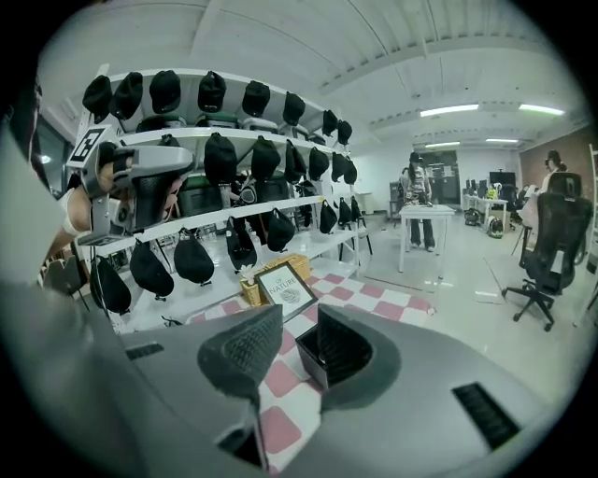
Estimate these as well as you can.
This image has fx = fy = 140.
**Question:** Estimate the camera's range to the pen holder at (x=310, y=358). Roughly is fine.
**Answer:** I'd say 19cm.

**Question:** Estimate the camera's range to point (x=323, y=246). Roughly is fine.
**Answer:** I'd say 114cm.

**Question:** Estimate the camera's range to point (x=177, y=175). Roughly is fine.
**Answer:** I'd say 14cm.

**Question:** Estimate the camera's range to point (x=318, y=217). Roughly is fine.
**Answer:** I'd say 187cm.

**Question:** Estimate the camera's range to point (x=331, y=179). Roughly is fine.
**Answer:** I'd say 121cm.

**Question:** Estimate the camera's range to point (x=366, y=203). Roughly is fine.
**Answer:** I'd say 417cm.

